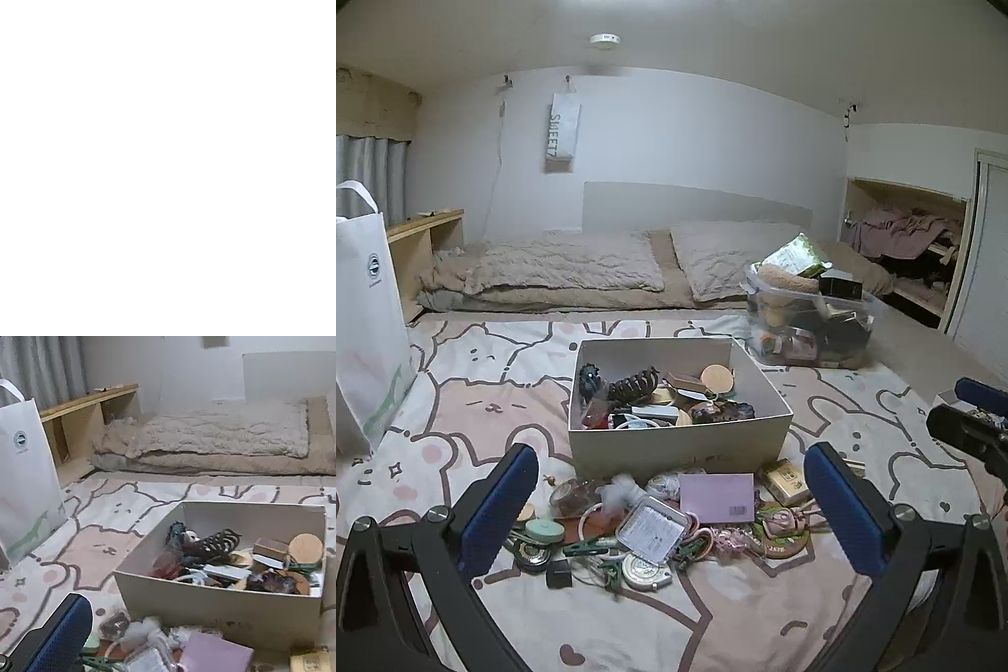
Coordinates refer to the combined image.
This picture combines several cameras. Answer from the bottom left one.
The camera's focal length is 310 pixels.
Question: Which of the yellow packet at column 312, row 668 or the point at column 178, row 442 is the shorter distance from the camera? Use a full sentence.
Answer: For the yellow packet at column 312, row 668 versus the point at column 178, row 442, closer to the camera is the yellow packet at column 312, row 668.

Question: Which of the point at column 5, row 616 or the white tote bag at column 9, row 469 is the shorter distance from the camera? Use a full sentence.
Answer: For the point at column 5, row 616 versus the white tote bag at column 9, row 469, closer to the camera is the point at column 5, row 616.

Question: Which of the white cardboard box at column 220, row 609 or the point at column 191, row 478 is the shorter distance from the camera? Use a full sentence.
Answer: For the white cardboard box at column 220, row 609 versus the point at column 191, row 478, closer to the camera is the white cardboard box at column 220, row 609.

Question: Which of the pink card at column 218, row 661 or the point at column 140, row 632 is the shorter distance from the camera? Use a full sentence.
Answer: For the pink card at column 218, row 661 versus the point at column 140, row 632, closer to the camera is the pink card at column 218, row 661.

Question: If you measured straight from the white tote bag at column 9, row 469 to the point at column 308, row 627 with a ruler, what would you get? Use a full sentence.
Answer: From the white tote bag at column 9, row 469 to the point at column 308, row 627 it is 70 centimeters.

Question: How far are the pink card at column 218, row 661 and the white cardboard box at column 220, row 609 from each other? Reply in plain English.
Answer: Straight-line distance, the pink card at column 218, row 661 to the white cardboard box at column 220, row 609: 7 centimeters.

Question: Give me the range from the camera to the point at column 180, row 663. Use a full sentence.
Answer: The point at column 180, row 663 appears at a camera distance of 38 centimeters.

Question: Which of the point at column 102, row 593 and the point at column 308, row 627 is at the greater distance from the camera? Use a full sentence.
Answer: Comparing the point at column 102, row 593 with the point at column 308, row 627, the object at greater depth is the point at column 102, row 593.

